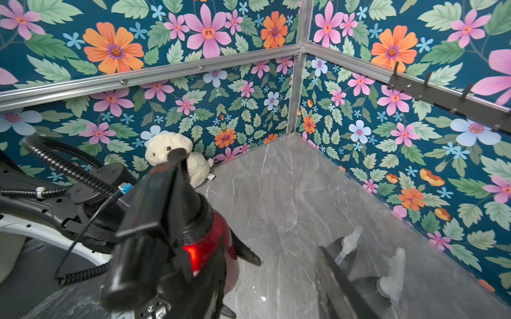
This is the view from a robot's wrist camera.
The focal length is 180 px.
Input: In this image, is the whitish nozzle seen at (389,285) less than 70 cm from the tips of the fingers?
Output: Yes
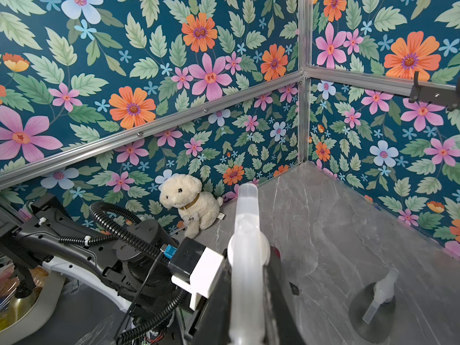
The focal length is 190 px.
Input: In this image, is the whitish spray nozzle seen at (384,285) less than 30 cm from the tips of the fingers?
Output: No
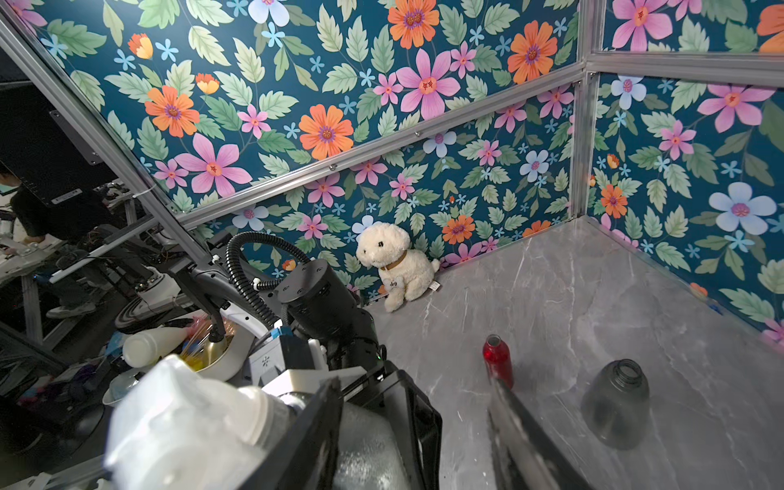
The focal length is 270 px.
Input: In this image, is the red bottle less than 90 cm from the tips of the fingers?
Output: Yes
